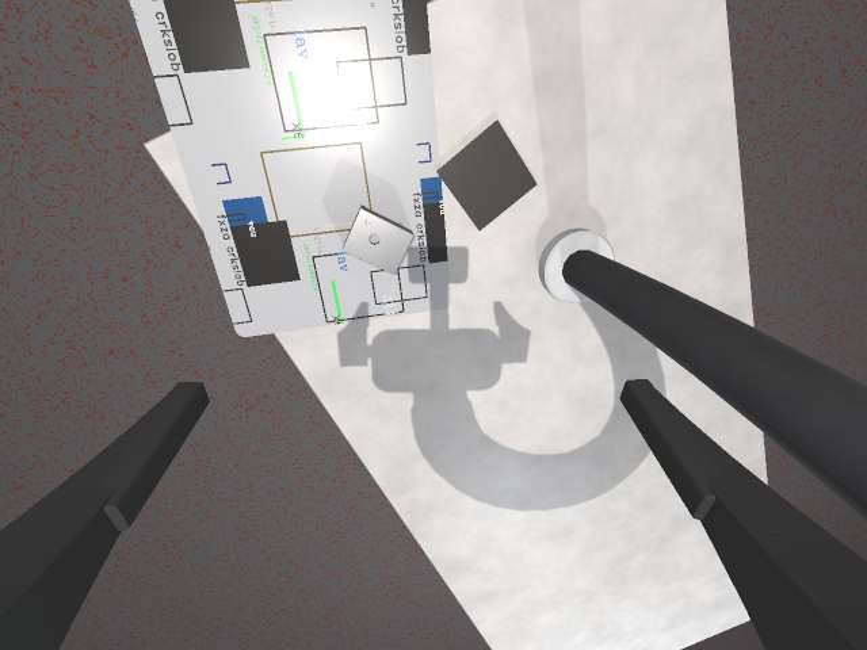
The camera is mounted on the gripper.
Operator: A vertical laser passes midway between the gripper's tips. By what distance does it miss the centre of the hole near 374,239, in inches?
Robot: 1.0 inches
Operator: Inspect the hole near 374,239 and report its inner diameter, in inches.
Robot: 0.5 inches
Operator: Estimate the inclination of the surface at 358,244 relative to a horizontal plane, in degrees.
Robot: 0 degrees
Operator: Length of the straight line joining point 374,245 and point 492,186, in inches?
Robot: 5.8 inches
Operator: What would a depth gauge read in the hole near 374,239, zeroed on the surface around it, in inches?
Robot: 0.3 inches
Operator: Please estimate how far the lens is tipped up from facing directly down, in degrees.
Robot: 24 degrees
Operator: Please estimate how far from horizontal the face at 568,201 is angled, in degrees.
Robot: 0 degrees
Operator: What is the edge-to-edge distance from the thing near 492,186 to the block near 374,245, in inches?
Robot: 2.4 inches
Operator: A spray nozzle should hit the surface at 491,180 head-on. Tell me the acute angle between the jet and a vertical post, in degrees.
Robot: 0 degrees
